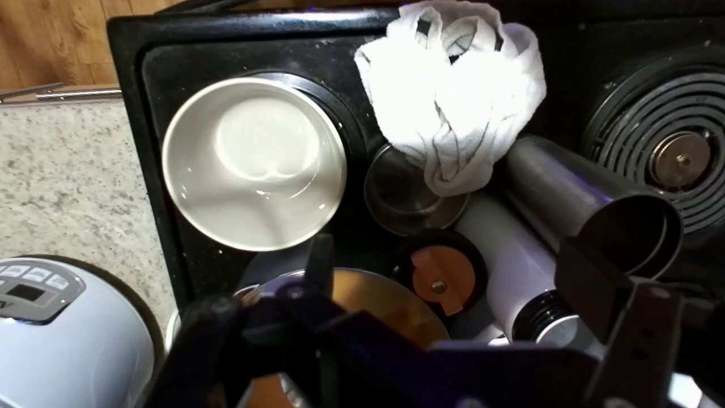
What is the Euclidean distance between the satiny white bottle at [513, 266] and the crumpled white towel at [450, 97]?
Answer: Somewhere around 14.9 cm.
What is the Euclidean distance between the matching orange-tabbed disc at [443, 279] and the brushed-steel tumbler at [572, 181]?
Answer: Somewhere around 13.2 cm.
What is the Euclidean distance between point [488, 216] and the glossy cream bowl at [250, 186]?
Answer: Somewhere around 24.6 cm.
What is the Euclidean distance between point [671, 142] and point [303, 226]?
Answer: Somewhere around 41.5 cm.
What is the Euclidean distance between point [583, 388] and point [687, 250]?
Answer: Somewhere around 56.7 cm.
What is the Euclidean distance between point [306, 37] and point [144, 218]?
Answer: Somewhere around 29.8 cm.
